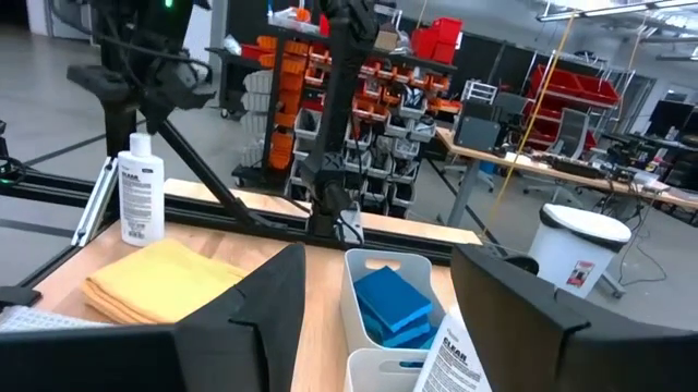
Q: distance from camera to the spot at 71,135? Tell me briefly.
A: It's roughly 118.3 inches from the lens.
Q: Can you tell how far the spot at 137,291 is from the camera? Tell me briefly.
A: That's 17.2 inches.
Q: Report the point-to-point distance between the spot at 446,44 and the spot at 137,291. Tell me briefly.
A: Roughly 83.4 inches.
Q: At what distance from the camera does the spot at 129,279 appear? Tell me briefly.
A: The depth is 17.7 inches.
